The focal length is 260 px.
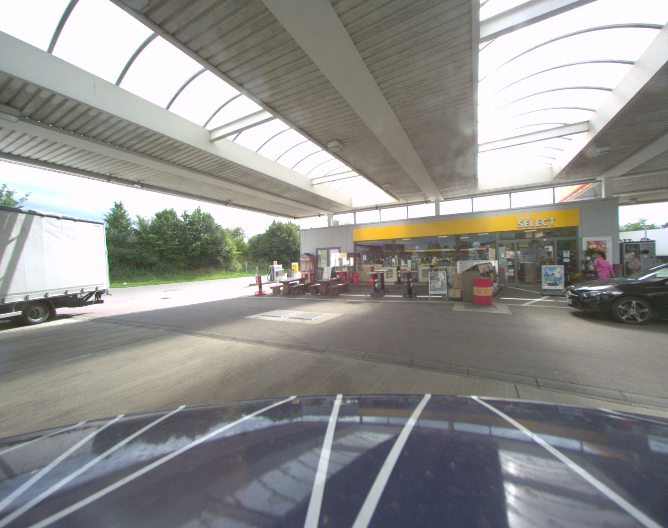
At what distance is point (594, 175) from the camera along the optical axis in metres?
10.8

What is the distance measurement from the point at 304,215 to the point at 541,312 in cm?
1471

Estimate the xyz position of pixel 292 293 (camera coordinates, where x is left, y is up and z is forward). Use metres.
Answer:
(2.45, -1.70, 15.45)

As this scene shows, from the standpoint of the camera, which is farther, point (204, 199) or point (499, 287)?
point (204, 199)

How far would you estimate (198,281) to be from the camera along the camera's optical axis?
28150 mm

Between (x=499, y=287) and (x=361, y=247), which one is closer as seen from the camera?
(x=499, y=287)

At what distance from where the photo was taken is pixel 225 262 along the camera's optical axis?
119 ft

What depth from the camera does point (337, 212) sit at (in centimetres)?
1777

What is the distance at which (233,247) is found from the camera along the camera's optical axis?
36.1m

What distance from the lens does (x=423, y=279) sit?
604 inches

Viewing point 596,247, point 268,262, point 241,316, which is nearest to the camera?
point 241,316

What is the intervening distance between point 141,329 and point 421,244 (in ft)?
62.1

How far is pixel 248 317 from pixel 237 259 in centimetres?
3161

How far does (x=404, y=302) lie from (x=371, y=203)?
25.0 ft

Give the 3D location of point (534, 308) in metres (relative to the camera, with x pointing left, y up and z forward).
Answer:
(-6.68, -1.49, 8.57)

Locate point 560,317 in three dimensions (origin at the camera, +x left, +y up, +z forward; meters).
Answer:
(-6.44, -1.51, 7.31)

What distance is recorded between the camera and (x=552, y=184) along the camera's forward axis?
12.2 meters

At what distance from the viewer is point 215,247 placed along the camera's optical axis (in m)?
31.6

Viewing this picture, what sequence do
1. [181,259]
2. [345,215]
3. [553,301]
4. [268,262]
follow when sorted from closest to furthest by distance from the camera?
[553,301] < [345,215] < [181,259] < [268,262]

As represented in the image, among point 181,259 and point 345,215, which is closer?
point 345,215

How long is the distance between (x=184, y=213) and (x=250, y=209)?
19.4 metres

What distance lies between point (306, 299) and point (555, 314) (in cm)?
962

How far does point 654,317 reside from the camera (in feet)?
18.7
